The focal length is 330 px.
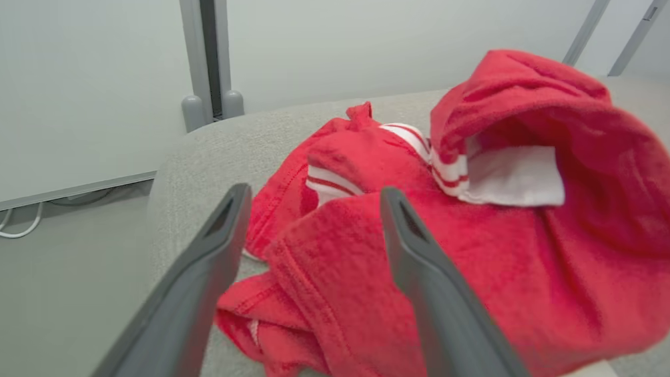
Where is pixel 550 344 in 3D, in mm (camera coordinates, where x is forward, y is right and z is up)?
(123, 80, -58)

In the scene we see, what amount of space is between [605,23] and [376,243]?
1.22 m

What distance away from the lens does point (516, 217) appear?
148mm

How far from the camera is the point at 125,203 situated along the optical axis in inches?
27.57

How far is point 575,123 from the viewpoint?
12.8 cm

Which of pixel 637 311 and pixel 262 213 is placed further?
pixel 262 213

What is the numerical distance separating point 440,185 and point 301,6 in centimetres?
56.5

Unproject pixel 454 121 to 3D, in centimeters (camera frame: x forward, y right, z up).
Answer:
(13.8, 5.0, 2.8)

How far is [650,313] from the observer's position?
0.12 meters

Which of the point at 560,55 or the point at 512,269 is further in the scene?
the point at 560,55

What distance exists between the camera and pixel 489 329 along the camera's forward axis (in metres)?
0.06

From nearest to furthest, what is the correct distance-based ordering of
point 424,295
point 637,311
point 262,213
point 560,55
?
point 424,295, point 637,311, point 262,213, point 560,55

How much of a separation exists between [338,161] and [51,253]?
702mm

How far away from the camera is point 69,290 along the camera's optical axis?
545mm

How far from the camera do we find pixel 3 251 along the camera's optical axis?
57.4 centimetres

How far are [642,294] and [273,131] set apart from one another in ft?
1.01

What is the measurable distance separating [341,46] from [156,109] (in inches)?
15.66

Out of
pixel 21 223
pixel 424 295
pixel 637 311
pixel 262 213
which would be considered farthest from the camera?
pixel 21 223

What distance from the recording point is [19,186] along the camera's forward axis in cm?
56.0

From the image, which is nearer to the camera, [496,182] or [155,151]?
[496,182]

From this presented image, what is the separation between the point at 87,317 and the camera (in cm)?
51.7

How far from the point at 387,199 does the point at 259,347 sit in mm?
118

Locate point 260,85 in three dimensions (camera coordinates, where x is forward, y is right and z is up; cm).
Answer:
(66.8, -15.6, 21.7)
